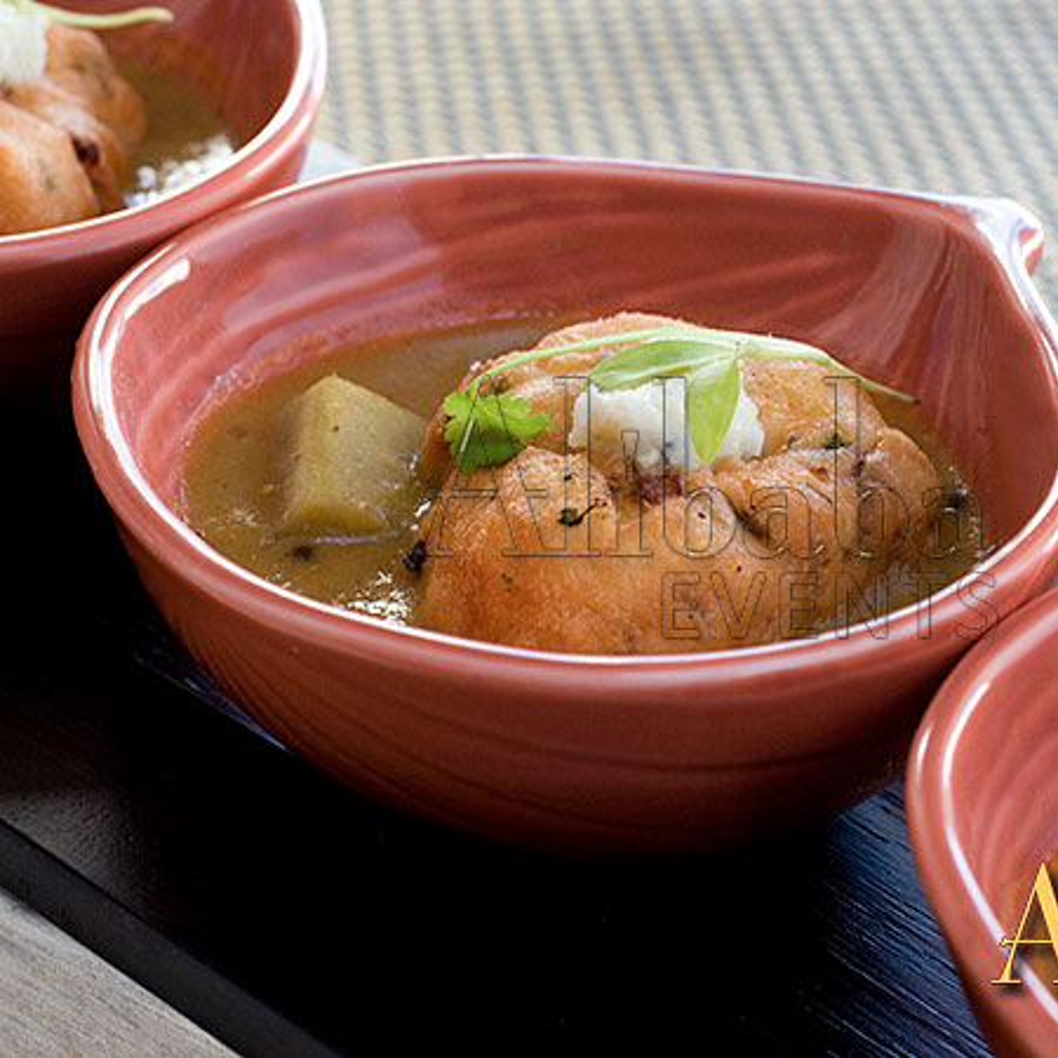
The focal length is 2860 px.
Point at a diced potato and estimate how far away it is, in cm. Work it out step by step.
Pixel: (346, 459)
Opposite edges: (325, 532), (370, 391)
Size in pixels = √((370 − 325)² + (532 − 391)²) = 148 px
True size ≈ 1.8 cm
Distance from the camera = focal length × true size ÷ size in pixels = 2860 × 1.8 ÷ 148 = 34.8 cm
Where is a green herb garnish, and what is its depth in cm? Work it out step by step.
Pixel: (633, 370)
Opposite edges: (450, 422), (911, 398)
Size in pixels = √((911 − 450)² + (422 − 398)²) = 462 px
True size ≈ 5.2 cm
Distance from the camera = focal length × true size ÷ size in pixels = 2860 × 5.2 ÷ 462 = 32.2 cm
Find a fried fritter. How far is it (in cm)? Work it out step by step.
Pixel: (668, 525)
Opposite edges: (429, 548), (932, 497)
Size in pixels = √((932 − 429)² + (548 − 497)²) = 506 px
True size ≈ 5.6 cm
Distance from the camera = focal length × true size ÷ size in pixels = 2860 × 5.6 ÷ 506 = 31.7 cm
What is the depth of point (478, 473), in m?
0.324
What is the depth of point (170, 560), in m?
0.300
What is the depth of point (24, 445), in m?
0.362
